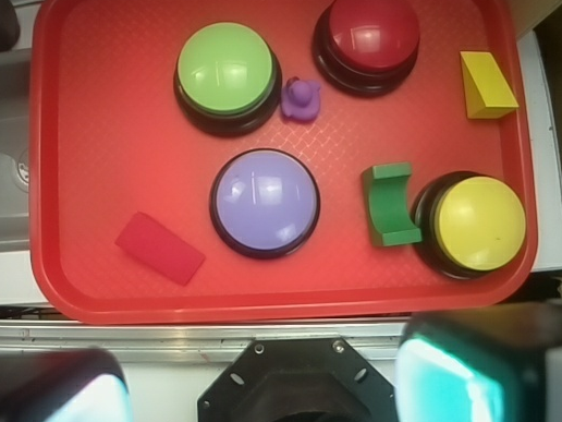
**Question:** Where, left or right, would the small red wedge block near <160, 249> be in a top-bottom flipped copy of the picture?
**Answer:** left

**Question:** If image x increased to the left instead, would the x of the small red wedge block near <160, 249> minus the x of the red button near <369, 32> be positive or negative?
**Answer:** positive

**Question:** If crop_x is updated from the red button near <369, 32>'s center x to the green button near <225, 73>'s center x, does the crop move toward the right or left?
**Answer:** left

